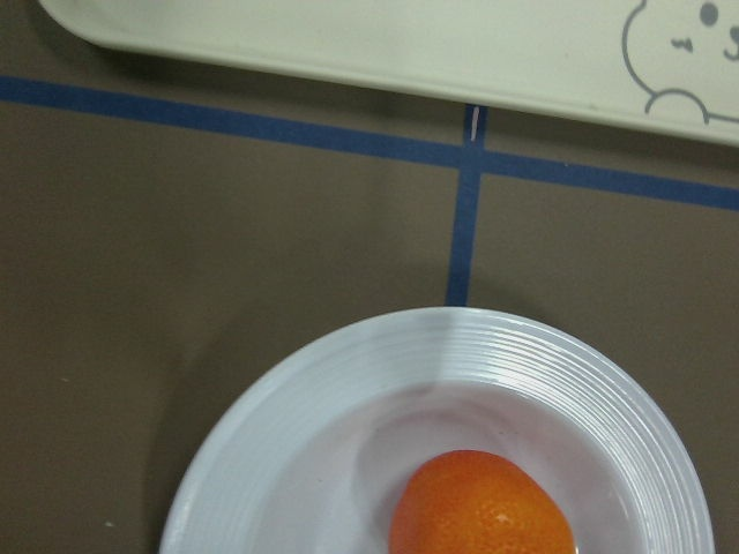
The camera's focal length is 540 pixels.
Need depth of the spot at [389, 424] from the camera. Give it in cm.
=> 21.4
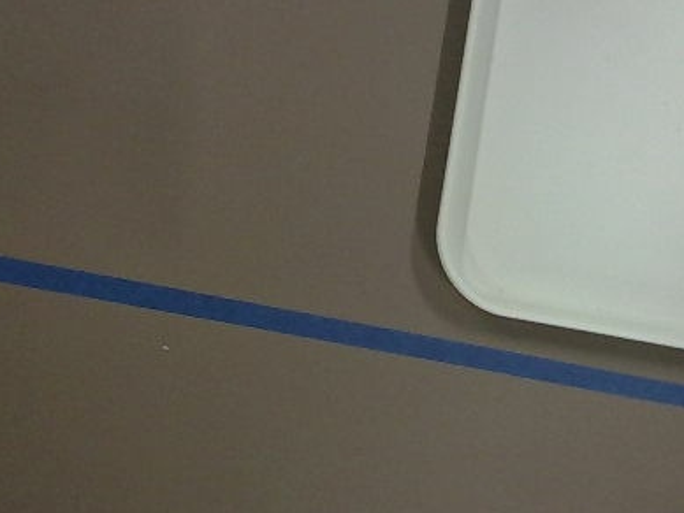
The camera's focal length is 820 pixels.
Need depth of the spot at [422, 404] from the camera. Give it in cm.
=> 34.8
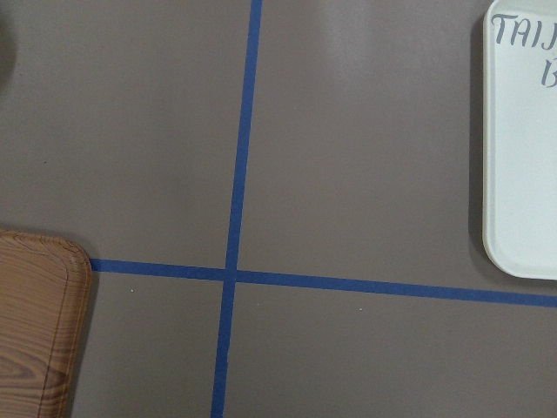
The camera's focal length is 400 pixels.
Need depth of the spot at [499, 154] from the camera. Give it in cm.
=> 36.8
